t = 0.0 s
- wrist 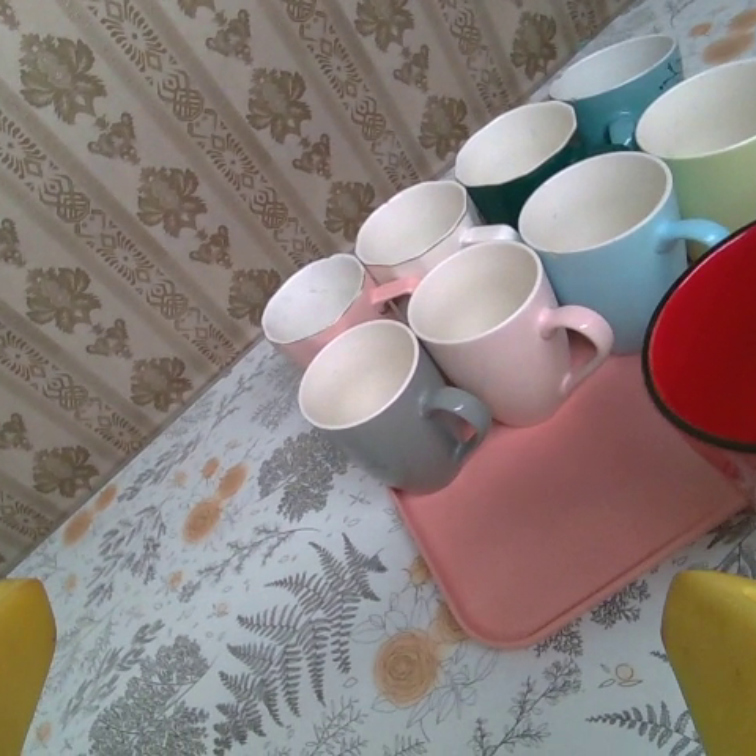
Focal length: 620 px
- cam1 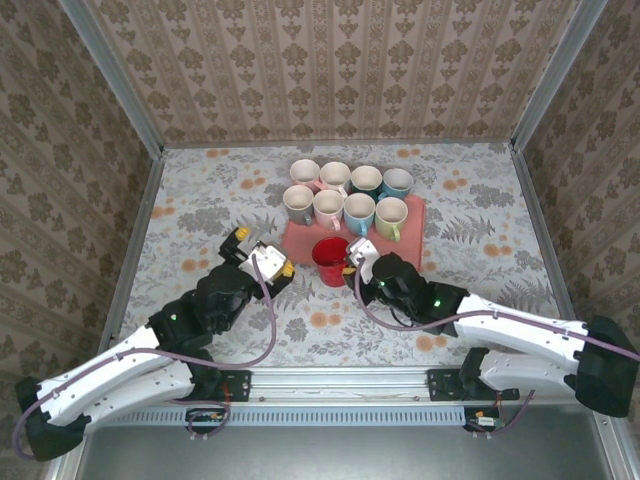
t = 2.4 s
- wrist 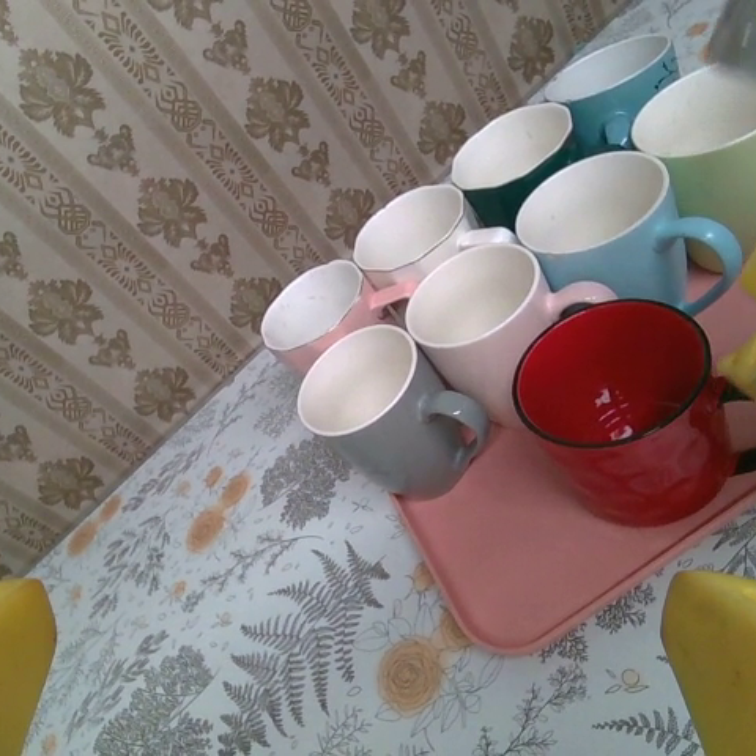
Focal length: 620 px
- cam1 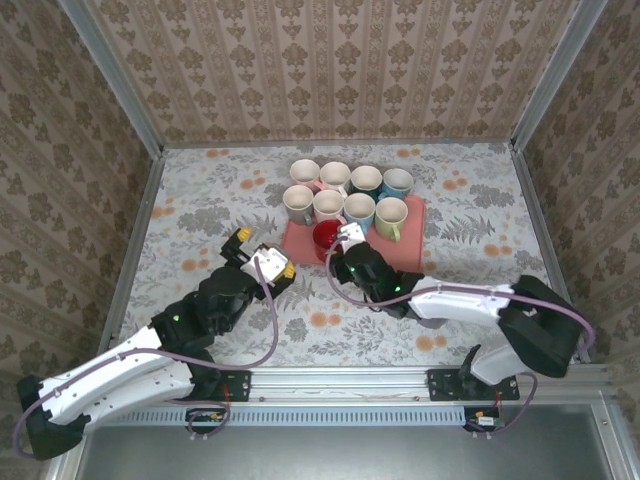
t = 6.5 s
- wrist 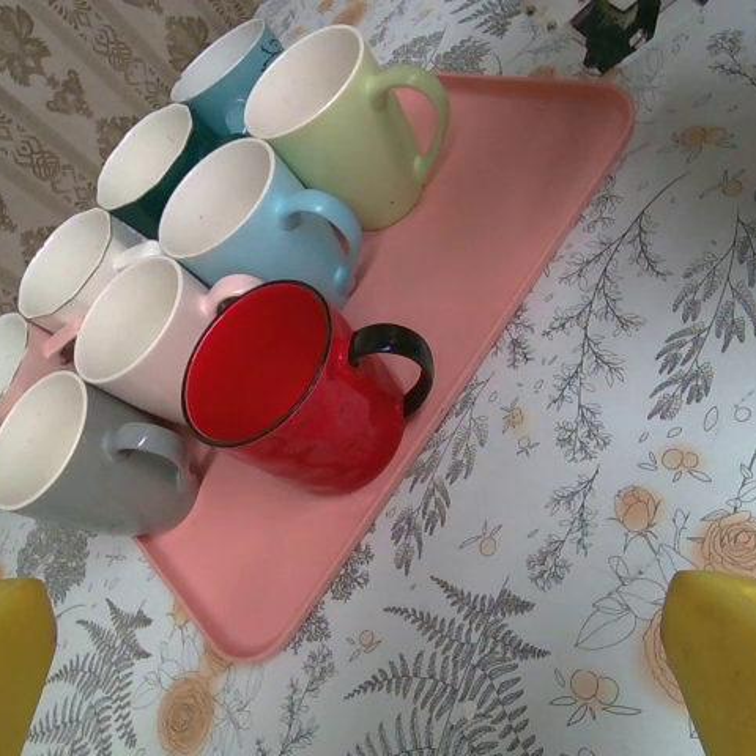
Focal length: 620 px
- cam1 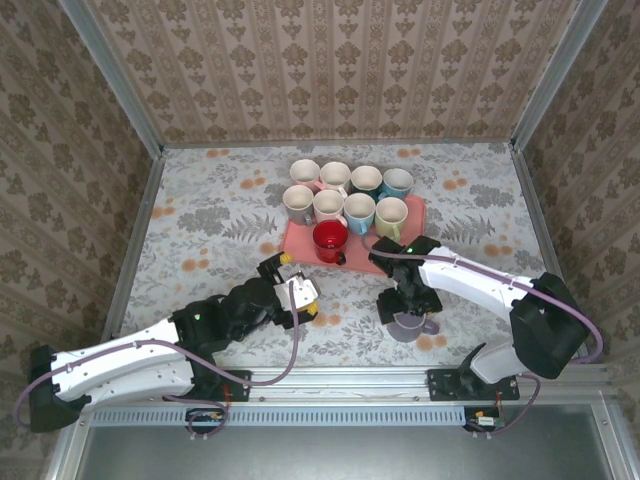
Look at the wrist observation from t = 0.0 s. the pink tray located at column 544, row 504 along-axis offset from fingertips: 22.1 cm
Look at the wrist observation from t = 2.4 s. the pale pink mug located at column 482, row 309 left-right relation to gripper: Right
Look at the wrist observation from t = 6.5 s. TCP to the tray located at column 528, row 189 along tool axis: 30.0 cm
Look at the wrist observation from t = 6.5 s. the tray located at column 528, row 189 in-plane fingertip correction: 10.5 cm right and 1.5 cm up
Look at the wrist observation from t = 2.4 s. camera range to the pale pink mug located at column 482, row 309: 37.8 cm
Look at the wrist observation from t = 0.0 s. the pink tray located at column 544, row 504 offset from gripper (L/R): 11.4 cm right
